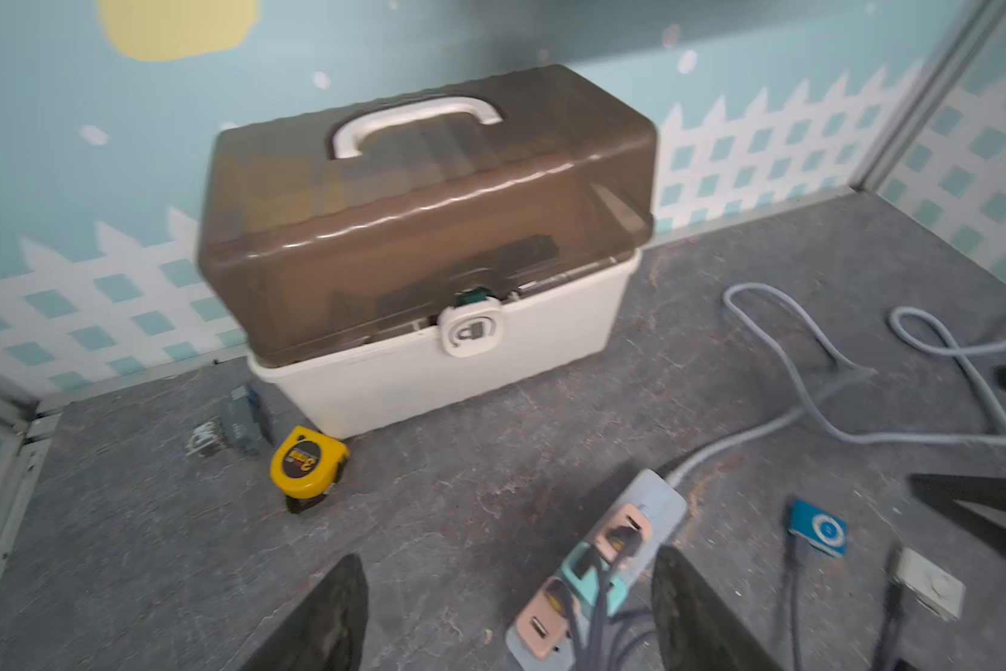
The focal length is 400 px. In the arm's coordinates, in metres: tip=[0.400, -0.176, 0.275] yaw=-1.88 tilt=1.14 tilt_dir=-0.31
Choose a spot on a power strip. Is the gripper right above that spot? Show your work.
Power strip: at (658, 496)
Spot straight below the gripper: (511, 655)
Offset right in the picture ≈ 0.126 m
Offset up in the picture ≈ 0.101 m
Picture right, in the arm's axes = (cos(yaw), sin(yaw)) = (cos(-1.88), sin(-1.88)) = (-0.304, -0.953)
Picture up, in the arm's axes = (-sin(yaw), cos(yaw)) = (0.953, -0.304)
Move = offset right × picture right + offset up × picture up = 0.126 × (-0.304, -0.953) + 0.101 × (0.953, -0.304) = (0.058, -0.151) m
New position = tip + move = (0.400, -0.176) + (0.058, -0.151) = (0.458, -0.327) m
Distance to move = √(0.058² + (-0.151)²) = 0.162 m
Lined up (within 0.02 m)? 0.162 ≥ 0.02, so no
